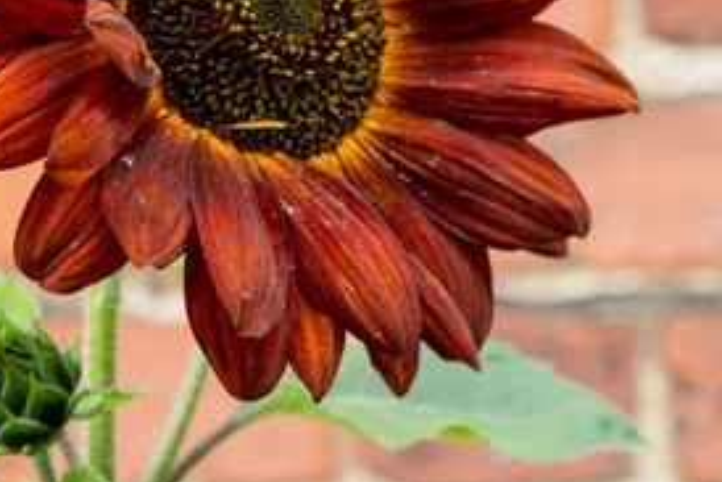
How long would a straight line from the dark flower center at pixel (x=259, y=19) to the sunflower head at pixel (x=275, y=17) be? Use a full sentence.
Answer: As the crow flies, the dark flower center at pixel (x=259, y=19) to the sunflower head at pixel (x=275, y=17) is 5 mm.
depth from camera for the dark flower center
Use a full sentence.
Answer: The camera sees the dark flower center at a depth of 588 mm.
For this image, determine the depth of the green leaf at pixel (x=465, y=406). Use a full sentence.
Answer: The depth of the green leaf at pixel (x=465, y=406) is 643 mm.
